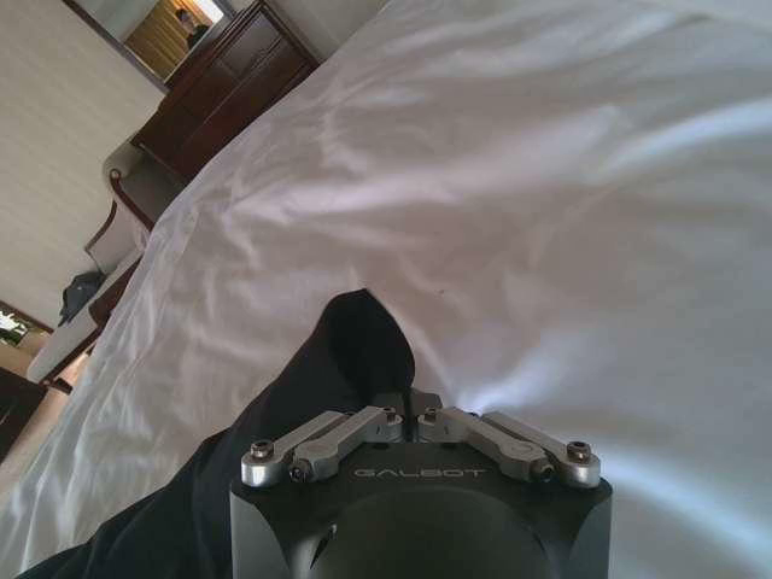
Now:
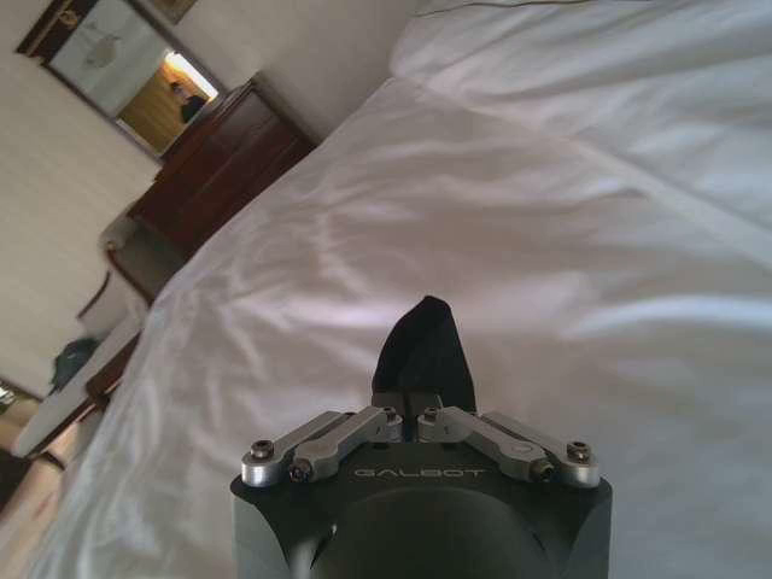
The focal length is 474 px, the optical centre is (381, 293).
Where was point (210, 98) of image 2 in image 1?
[217, 21]
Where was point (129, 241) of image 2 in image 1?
[134, 170]
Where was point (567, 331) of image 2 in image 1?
[597, 171]
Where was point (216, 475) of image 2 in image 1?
[208, 363]
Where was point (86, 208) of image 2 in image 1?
[90, 136]
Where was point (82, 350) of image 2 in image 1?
[91, 282]
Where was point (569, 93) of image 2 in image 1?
out of view
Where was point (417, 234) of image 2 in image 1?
[430, 110]
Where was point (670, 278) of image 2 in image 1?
[730, 95]
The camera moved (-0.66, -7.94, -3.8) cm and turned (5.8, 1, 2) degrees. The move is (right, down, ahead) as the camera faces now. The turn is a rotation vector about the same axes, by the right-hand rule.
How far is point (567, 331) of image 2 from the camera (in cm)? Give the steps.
Same point in image 1: (597, 171)
Lens distortion: small
Without the rotation = (597, 171) rotated by (-5.8, -1, -2) degrees = (579, 215)
Parallax in y = 215 − 331 = -116 px
Pixels from centre = 215 − 293 = -78 px
Depth = (focal length × move down − pixels from centre × move ahead) / parallax = (474 × (-7.94) − (-78) × (-3.8)) / (-116) = (-3763.56 − 296.4) / (-116) = -4059.96 / (-116) = 35.0 cm
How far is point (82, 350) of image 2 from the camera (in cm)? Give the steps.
Same point in image 1: (91, 282)
Lens distortion: small
Without the rotation = (91, 282) rotated by (-5.8, -1, -2) degrees = (79, 341)
Parallax in y = 341 − 350 = -9 px, too small to triangulate
Depth by eye ≈ 358.8 cm
